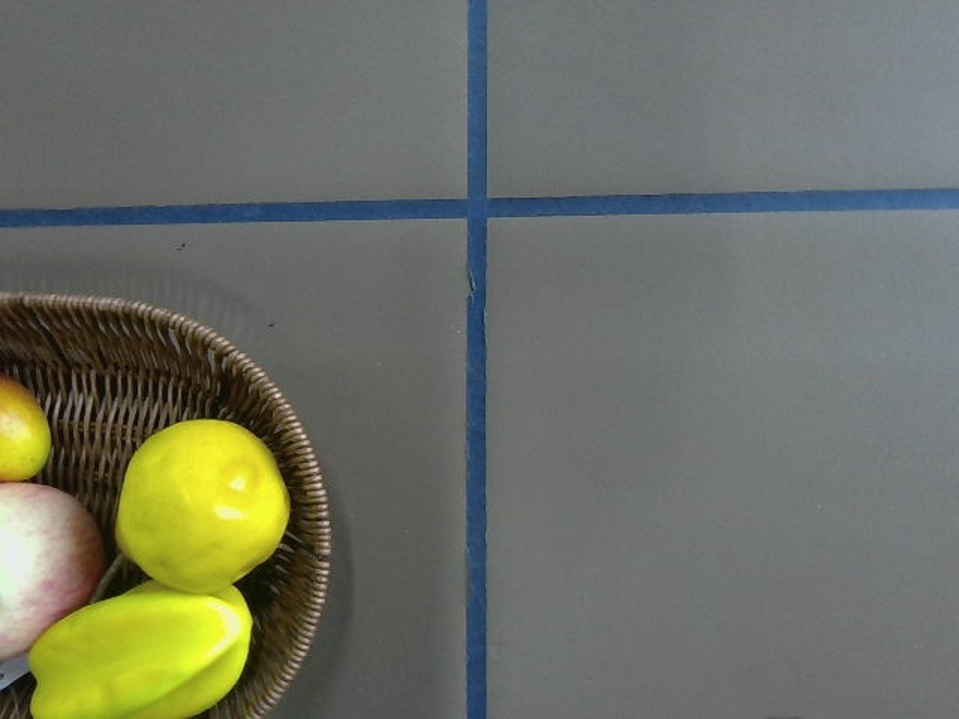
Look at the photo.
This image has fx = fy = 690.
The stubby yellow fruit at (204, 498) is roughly seventy millimetres across.
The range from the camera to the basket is three hundred sixty-one millimetres.
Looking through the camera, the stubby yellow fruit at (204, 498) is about two hundred ninety-four millimetres away.
